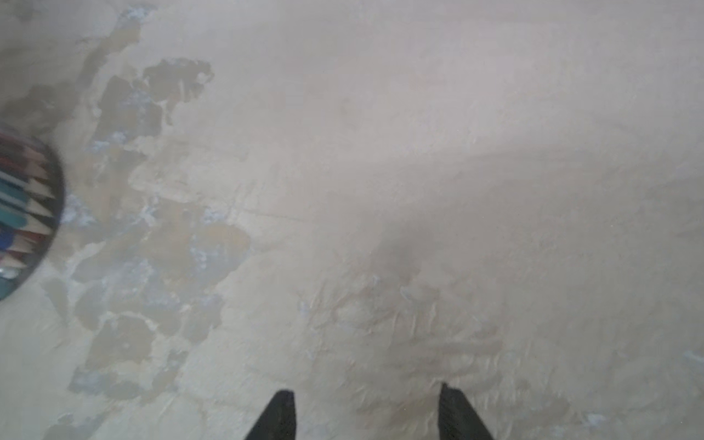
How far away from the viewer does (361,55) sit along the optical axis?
0.17m

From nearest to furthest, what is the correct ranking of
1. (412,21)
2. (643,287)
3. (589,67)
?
(643,287) → (589,67) → (412,21)

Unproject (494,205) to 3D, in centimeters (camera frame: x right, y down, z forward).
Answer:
(5.5, -0.5, 14.0)

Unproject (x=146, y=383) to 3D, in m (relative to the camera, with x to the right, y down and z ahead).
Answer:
(-0.080, 0.060, 0.152)

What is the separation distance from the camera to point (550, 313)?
0.13 m

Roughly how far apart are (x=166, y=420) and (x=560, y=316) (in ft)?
0.49

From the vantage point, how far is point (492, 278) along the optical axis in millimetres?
135

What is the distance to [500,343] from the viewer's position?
129 millimetres

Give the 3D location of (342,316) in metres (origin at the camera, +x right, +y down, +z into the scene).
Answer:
(-0.003, 0.034, 0.142)

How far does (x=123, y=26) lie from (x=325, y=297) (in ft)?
0.57

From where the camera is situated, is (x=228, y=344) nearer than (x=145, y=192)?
Yes

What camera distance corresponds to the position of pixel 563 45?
0.15 meters

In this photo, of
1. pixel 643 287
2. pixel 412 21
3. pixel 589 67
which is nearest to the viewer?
pixel 643 287

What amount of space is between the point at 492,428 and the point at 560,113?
11.2 cm

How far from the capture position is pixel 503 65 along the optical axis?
15.2cm

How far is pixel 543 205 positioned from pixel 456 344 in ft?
0.19

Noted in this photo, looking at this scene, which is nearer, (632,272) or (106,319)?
(632,272)

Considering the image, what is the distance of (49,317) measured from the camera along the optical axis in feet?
0.55

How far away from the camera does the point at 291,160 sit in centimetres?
16.1

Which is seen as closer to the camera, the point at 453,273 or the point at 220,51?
the point at 453,273

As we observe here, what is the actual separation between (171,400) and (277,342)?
0.151 feet

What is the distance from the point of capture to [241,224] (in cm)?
15.9

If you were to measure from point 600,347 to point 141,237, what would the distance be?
0.604ft
